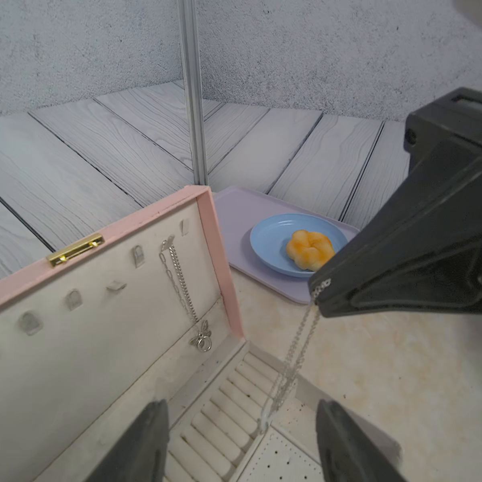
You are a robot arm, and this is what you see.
The side-to-side move that centers the gripper on the pink jewelry box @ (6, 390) is 13.1 cm left.
The side of the gripper that the charm @ (202, 340) is on is the left.
Ignoring sideways offset, the charm @ (202, 340) is ahead of the fingertips along the approach axis by 14.5 cm.
Looking down the gripper's axis, the fingertips are behind the pink jewelry box by 4.3 cm.
